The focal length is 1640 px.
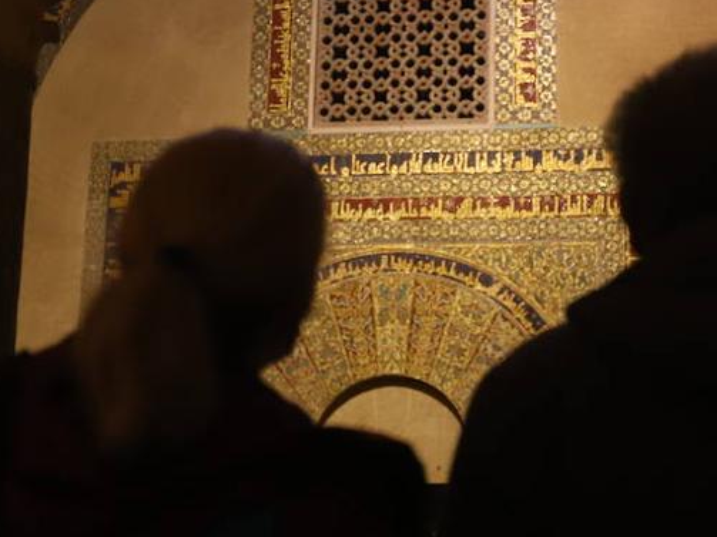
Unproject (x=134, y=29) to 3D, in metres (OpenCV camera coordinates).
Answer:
(-1.27, -1.37, 9.38)

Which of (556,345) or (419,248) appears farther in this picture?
(419,248)

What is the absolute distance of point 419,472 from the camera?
1229mm

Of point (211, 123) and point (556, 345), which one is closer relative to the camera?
point (556, 345)

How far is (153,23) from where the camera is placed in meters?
9.37

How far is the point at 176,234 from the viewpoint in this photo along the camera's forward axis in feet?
4.07

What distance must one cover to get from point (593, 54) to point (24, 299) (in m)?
3.35

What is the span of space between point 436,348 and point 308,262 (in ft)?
23.5

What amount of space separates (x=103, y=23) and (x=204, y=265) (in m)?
8.42

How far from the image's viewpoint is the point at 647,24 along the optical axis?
871 cm

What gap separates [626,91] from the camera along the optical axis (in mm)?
1382

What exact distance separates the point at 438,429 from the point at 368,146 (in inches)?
62.4

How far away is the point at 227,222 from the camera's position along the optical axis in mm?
1233

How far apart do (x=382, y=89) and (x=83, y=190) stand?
1.74 meters

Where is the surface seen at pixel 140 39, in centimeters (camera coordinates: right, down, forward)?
(-124, -131, 935)

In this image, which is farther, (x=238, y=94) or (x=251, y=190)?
(x=238, y=94)

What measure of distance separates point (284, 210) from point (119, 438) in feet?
0.72

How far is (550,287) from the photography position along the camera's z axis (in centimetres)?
840

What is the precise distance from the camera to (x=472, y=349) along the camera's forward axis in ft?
27.5

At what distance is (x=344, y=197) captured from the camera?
880 centimetres

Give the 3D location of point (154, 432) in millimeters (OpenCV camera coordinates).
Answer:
(-140, 113, 1152)
